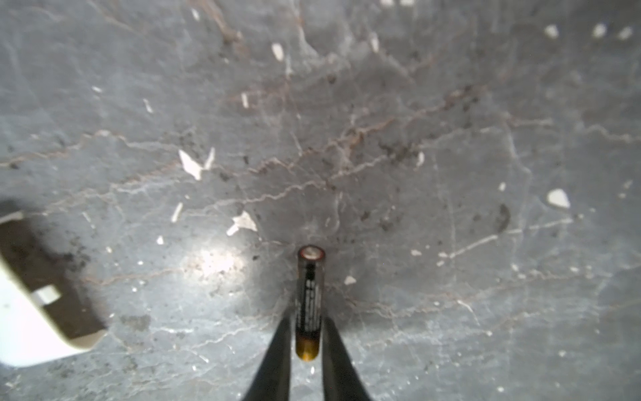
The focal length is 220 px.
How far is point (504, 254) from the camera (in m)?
0.085
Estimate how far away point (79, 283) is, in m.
0.088
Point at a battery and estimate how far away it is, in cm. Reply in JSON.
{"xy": [310, 254], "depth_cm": 8.2}
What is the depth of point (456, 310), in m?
0.093
